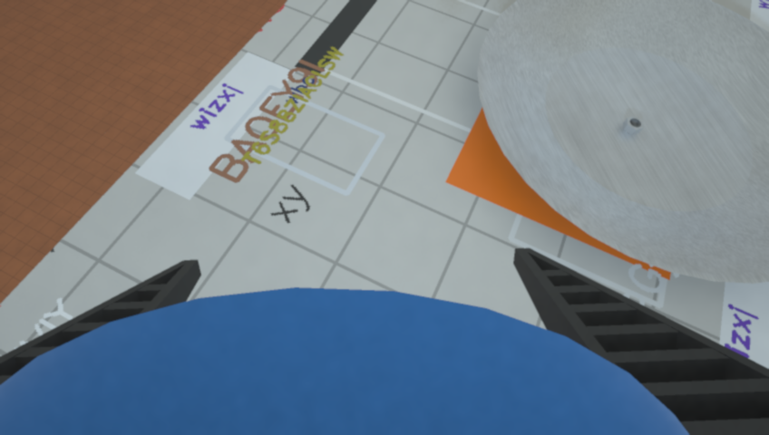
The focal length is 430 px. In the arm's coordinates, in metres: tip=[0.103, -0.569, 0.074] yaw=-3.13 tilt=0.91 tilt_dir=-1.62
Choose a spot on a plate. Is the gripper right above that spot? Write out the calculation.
Plate: at (684, 147)
Where the gripper would land if lowered vertically: (354, 347)
Gap right in the picture ≈ 0.201 m
Gap up in the picture ≈ 0.112 m
Picture right, in the arm's axes = (cos(yaw), sin(yaw)) = (cos(-3.13), sin(-3.13)) = (-1.000, -0.012)
Picture up, in the arm's axes = (-sin(yaw), cos(yaw)) = (0.012, -1.000)
Move = gap right · picture right + gap up · picture up = 0.201 · (-1.000, -0.012) + 0.112 · (0.012, -1.000) = (-0.200, -0.114) m
Goal = tip + move = (0.103, -0.569) + (-0.200, -0.114) = (-0.097, -0.683) m
Length of the move = √((-0.200)² + (-0.114)²) = 0.230 m
Lined up (within 0.02 m)? 0.230 ≥ 0.02, so no
